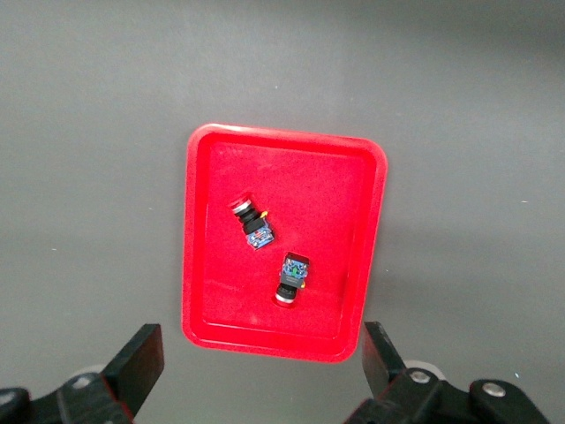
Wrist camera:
* **the red tray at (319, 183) sideways correction:** right 5.8 cm
* **up-down alignment to the red tray, tool frame:** up 8.0 cm
* **the red tray forward separation from the jaw tips along the gripper's axis:** 32.9 cm
